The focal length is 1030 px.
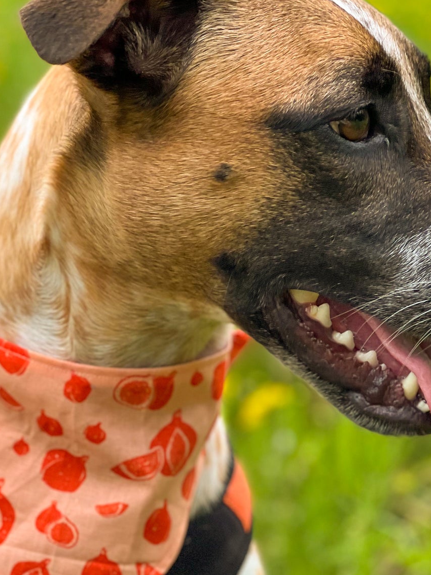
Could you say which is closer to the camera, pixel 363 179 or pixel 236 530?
pixel 363 179

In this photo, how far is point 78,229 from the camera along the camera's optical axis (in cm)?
186

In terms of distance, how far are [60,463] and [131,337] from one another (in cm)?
29

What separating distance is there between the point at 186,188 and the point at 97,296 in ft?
0.90

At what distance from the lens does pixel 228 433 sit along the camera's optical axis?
3.50m

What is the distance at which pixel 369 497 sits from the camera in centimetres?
273

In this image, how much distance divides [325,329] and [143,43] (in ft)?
2.04

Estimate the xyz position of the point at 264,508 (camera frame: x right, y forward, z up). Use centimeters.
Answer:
(15, 321, -68)

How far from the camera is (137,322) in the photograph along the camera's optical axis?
1938 mm

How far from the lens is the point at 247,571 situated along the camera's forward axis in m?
2.23

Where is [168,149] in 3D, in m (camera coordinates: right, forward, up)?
(-0.08, 1.82, 0.25)

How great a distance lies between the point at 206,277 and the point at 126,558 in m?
0.59

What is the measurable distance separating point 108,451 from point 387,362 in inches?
22.3

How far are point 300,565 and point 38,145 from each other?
66.8 inches

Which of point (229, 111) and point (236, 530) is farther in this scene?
point (236, 530)

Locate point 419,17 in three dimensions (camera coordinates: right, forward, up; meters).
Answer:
(0.98, 4.89, 1.29)

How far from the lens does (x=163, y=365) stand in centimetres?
205

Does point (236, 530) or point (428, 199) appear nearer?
point (428, 199)

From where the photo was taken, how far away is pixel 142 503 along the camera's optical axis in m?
2.03

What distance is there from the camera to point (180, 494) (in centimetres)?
209

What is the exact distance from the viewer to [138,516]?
2.02 meters
